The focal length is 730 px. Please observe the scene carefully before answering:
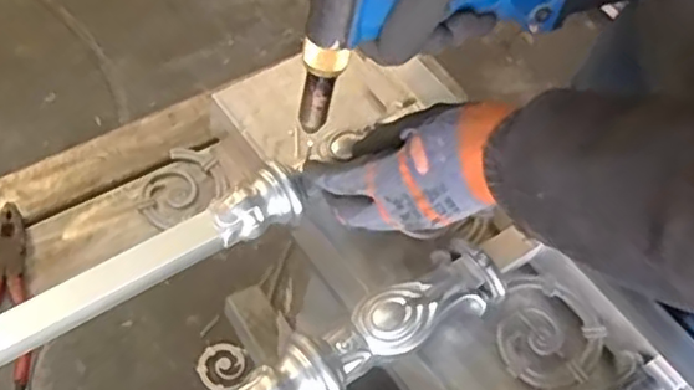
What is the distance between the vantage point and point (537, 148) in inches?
17.33

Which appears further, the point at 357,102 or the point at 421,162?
the point at 357,102

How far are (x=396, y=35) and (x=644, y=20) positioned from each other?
186mm

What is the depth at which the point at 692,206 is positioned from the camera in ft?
1.236

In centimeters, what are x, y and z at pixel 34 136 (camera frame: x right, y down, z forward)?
(-60.0, -11.5, 134.8)

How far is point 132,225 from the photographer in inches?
25.06

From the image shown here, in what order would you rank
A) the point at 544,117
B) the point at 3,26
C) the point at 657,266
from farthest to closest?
the point at 3,26
the point at 544,117
the point at 657,266

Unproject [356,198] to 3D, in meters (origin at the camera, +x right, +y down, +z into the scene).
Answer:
(0.004, 0.003, 0.534)

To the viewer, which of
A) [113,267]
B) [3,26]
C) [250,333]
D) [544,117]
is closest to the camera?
[544,117]

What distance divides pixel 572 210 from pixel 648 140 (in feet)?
0.183

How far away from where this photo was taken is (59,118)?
137.8 cm

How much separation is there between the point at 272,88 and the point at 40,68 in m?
0.952

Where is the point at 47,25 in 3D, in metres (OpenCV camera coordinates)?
(-0.635, -0.360, 1.511)

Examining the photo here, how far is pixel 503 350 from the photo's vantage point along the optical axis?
21.81 inches

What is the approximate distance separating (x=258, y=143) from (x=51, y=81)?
940 millimetres

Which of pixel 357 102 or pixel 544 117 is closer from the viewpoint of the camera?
pixel 544 117

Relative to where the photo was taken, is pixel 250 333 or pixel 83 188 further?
pixel 250 333

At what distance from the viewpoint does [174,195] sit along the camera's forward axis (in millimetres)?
658

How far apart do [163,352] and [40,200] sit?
61.2 cm

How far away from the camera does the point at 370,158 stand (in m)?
0.518

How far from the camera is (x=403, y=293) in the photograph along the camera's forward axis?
0.535m

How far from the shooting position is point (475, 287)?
562mm

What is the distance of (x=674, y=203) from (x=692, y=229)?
0.052ft
